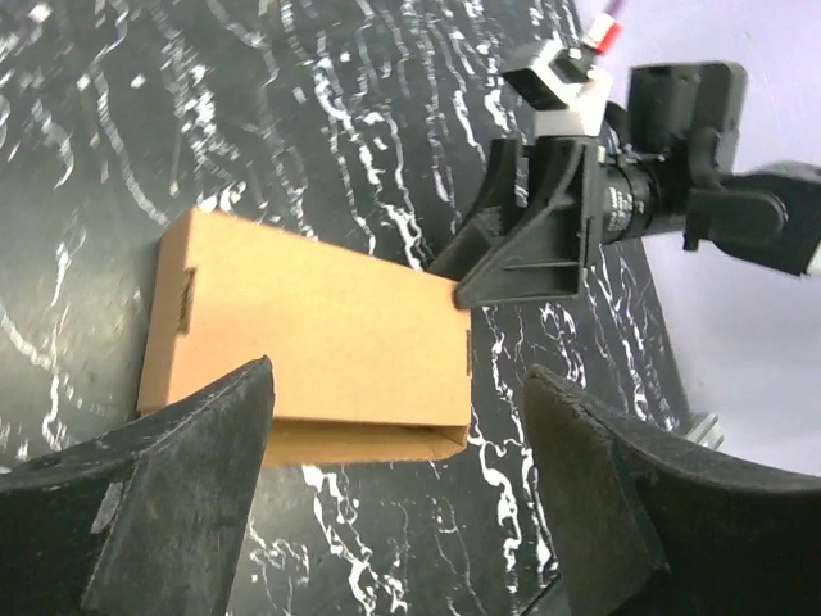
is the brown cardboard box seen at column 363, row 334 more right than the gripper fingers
No
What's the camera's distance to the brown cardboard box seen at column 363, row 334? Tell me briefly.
About 0.272 m from the camera.
